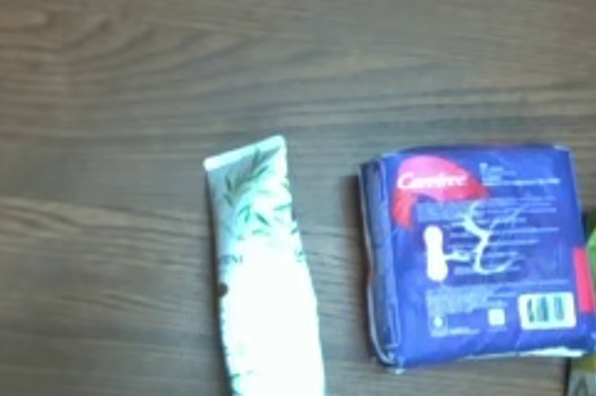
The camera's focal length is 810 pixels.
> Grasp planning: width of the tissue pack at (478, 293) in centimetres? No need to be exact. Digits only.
12
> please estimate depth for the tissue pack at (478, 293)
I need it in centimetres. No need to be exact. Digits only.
46
